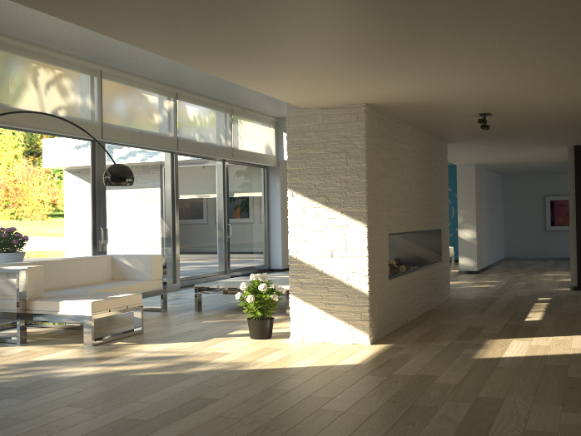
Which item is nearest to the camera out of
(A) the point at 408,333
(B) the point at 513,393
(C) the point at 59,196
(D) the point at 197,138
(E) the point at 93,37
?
(B) the point at 513,393

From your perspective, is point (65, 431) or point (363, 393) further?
point (363, 393)

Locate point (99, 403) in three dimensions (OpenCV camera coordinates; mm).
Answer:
(-1085, 1052, 4164)

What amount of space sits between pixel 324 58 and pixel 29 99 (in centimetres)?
492

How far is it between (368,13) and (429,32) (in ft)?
1.69

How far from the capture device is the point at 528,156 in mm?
11848

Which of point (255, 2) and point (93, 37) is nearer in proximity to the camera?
point (255, 2)

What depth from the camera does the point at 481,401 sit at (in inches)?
162

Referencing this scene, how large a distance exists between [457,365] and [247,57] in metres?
2.54

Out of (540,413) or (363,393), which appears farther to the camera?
(363,393)

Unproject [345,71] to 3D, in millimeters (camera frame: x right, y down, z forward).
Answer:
(350, -927, 4690)

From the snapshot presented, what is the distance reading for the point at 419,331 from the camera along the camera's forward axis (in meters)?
6.67

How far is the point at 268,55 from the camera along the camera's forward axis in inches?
164

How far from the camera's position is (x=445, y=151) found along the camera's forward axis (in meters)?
9.31

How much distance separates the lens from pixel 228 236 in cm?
1283

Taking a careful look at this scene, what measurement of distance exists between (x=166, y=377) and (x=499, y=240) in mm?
12813

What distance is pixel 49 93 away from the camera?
27.5 feet

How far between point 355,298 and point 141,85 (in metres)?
5.49

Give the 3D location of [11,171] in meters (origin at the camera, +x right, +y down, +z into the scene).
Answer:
(-3.03, -0.50, 7.89)

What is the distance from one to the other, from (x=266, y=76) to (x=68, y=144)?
15.6 feet

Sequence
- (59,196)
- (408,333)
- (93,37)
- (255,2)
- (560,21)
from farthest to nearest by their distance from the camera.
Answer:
(59,196) → (93,37) → (408,333) → (560,21) → (255,2)

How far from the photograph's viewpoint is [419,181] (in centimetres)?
785

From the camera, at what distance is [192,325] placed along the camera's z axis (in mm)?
7223
